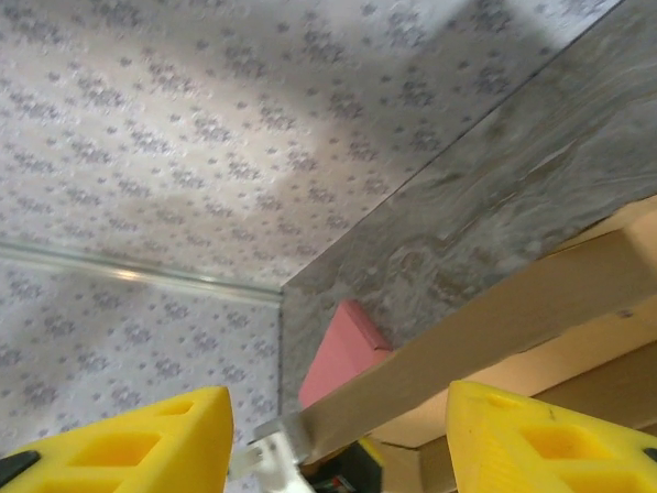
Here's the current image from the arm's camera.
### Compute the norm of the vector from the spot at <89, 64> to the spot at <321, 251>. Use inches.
19.7 inches.

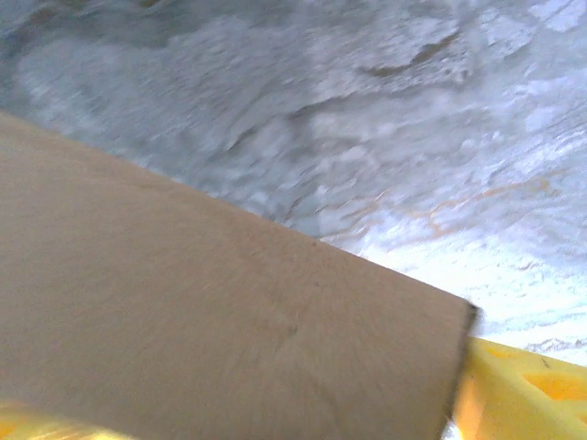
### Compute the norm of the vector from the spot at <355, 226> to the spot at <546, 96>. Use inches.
4.1 inches.

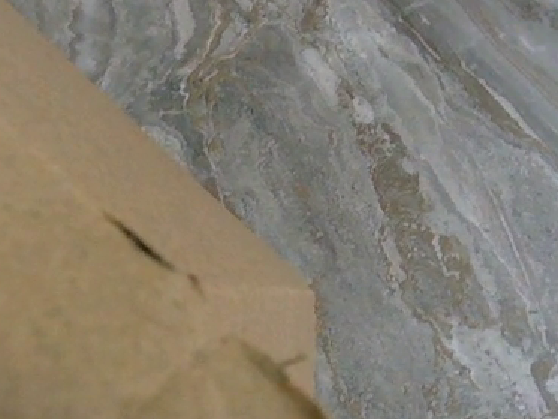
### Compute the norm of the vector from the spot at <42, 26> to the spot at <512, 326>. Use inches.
11.0 inches.

